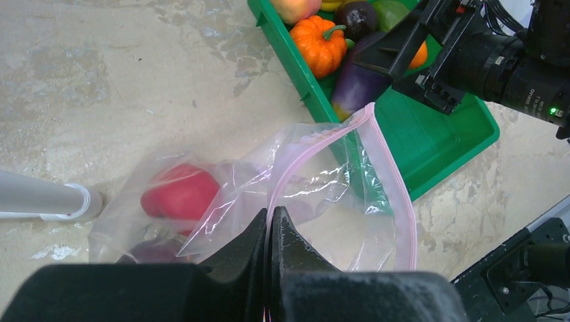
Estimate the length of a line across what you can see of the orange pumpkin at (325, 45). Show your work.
True span ≈ 7.4 cm
Edge pixels: (309, 17), (338, 66)
Span in pixels = √((338 − 309)² + (66 − 17)²) = 57 px
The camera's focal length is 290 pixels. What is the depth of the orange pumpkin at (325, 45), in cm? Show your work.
Distance = focal length × true span / span in pixels = 290 × 7.4 / 57 = 37.6 cm
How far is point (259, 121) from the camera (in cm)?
38.7
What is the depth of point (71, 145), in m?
0.318
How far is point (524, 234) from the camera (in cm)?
47.2
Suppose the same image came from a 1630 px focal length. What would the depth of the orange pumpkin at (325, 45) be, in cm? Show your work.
Distance = focal length × true span / span in pixels = 1630 × 7.4 / 57 = 211.6 cm
